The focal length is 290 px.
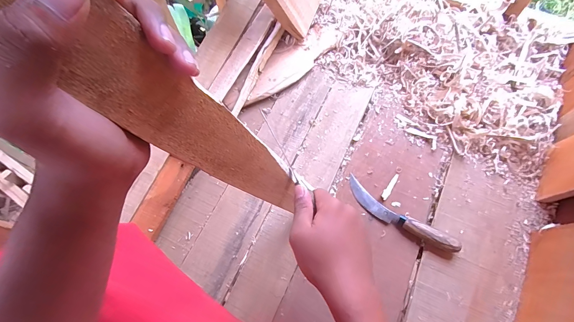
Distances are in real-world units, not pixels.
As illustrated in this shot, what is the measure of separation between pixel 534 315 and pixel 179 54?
563 mm

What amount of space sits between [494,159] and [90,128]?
2.031 feet

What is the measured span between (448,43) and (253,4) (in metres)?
0.420

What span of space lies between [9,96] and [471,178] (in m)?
0.612

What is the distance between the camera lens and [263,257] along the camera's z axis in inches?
19.50

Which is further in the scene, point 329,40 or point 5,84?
point 329,40

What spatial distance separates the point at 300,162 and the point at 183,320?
12.74 inches

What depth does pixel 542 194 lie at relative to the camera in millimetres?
501

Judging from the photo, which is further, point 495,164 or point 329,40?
point 329,40

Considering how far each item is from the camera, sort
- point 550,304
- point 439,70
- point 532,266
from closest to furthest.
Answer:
point 550,304
point 532,266
point 439,70

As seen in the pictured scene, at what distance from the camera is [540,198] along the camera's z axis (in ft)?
1.645

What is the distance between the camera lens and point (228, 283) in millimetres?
484

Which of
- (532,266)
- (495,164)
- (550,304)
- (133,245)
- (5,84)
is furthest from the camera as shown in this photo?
(495,164)

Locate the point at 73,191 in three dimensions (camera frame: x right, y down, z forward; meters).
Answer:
(-0.118, 0.017, 0.161)

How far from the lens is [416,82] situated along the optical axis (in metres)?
0.602

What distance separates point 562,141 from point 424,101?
235mm

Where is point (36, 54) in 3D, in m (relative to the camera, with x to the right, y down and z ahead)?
(-0.096, -0.041, 0.111)

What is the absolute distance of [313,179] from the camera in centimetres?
54.2

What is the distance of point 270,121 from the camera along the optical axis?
0.593 m

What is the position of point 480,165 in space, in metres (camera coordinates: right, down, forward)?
(0.357, 0.008, 0.536)

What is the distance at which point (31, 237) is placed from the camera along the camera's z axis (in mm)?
177

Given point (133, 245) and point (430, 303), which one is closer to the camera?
point (133, 245)

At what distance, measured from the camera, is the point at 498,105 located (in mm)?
549
